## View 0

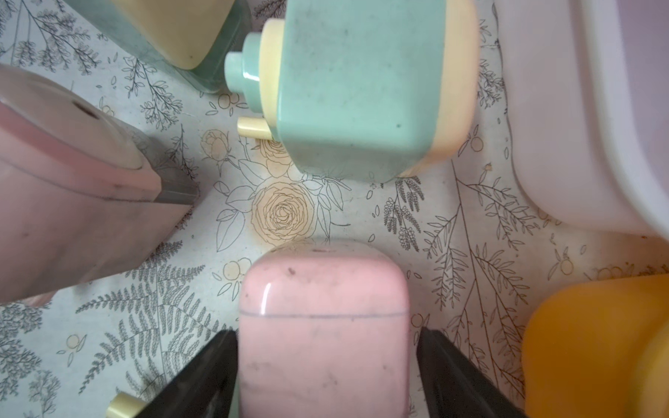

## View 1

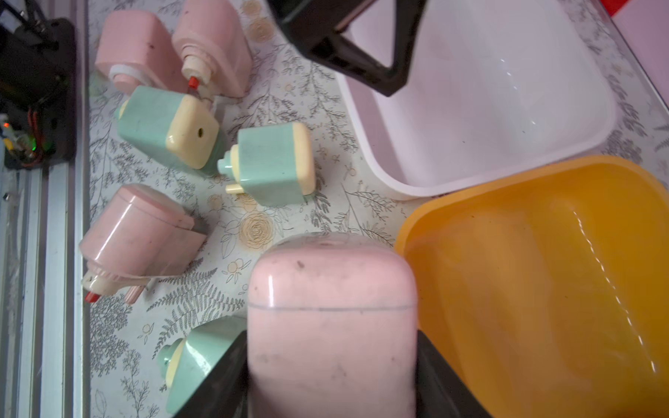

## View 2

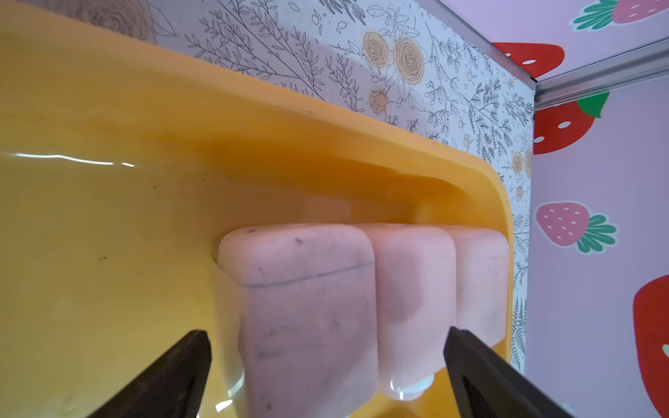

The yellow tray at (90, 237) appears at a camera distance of 111 mm.
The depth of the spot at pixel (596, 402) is 370 mm.
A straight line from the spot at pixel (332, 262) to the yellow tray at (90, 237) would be 114 mm long.
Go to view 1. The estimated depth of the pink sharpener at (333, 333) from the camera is 72 mm.
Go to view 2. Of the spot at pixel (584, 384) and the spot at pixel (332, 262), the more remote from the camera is the spot at pixel (584, 384).
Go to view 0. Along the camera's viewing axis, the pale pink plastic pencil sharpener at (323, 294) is 70 mm out.
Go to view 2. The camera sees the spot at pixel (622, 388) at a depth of 351 mm.
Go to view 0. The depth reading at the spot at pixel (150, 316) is 145 mm.
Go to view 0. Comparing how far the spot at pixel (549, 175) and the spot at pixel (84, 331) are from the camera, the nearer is the spot at pixel (549, 175).
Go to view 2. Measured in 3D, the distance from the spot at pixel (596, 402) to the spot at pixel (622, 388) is 39 mm.
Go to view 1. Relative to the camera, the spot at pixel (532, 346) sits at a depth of 257 mm.
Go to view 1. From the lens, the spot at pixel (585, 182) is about 260 mm away.
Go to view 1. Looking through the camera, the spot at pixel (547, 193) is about 284 mm away.
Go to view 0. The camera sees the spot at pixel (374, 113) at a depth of 77 mm.
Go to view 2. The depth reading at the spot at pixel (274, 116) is 93 mm.
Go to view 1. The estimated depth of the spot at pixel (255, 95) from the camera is 316 mm.
